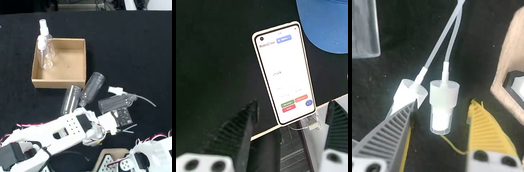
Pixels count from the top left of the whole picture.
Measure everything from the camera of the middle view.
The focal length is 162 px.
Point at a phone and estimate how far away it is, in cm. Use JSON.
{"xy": [284, 71], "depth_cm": 26.3}
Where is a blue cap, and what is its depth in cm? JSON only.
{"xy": [337, 21], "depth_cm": 23.7}
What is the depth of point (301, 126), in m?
1.20
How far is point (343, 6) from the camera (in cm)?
22.2
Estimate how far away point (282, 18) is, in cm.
24.3
